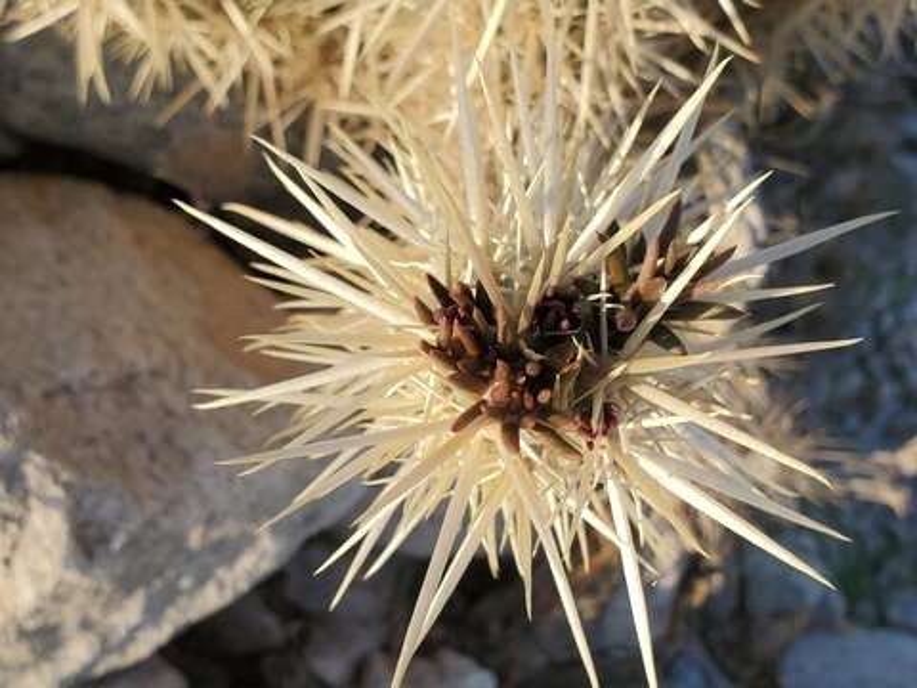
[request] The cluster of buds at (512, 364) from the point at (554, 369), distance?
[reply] 0.5 cm
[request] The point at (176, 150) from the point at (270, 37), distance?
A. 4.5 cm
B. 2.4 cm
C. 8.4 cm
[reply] A
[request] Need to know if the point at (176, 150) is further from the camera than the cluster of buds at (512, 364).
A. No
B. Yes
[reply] B
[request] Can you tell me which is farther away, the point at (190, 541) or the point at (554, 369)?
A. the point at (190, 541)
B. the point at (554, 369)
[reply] A
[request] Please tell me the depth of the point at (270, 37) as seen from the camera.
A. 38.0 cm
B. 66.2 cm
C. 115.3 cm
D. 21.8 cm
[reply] D
